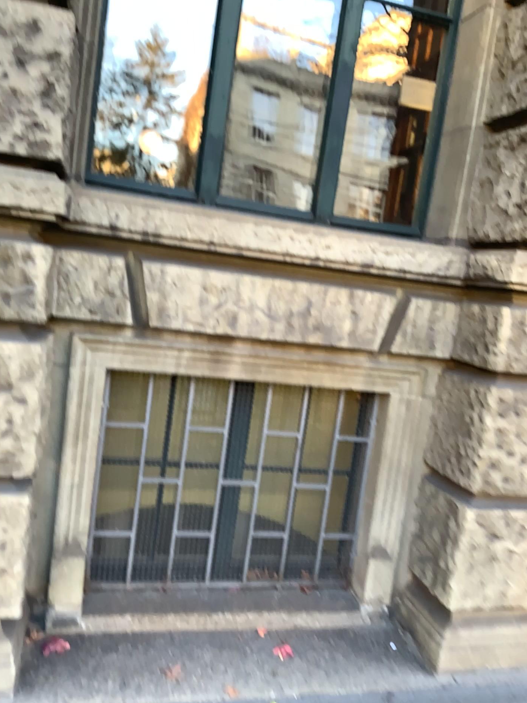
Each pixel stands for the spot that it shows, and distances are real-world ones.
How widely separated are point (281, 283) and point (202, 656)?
60.1 inches

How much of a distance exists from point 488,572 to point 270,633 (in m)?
0.96

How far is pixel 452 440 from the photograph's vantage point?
2.62 metres

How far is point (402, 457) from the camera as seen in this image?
274 centimetres

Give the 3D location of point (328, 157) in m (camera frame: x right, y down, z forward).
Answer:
(0.30, -0.88, 2.72)

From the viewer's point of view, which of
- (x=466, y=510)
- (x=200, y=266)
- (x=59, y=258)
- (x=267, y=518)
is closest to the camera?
(x=59, y=258)

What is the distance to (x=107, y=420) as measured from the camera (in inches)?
100

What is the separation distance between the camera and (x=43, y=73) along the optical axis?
1.81m

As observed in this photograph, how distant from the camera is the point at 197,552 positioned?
2.77m

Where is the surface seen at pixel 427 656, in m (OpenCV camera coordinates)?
(0.71, 1.32, 2.61)

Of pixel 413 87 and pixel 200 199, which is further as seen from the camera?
pixel 413 87

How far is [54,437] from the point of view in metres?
2.32

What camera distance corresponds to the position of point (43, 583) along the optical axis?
2.43 metres

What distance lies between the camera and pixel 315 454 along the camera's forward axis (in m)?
2.82

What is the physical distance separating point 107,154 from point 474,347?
1.73m

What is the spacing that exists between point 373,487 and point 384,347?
0.68m

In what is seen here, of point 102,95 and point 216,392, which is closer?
point 102,95

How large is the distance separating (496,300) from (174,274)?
4.35ft

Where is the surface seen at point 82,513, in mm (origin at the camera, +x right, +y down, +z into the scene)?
(-741, 661, 2466)

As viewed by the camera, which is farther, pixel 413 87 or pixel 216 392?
pixel 413 87

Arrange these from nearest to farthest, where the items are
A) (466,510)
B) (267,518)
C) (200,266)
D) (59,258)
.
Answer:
(59,258), (200,266), (466,510), (267,518)

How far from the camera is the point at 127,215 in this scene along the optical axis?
2.16 metres

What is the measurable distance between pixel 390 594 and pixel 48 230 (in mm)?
2222
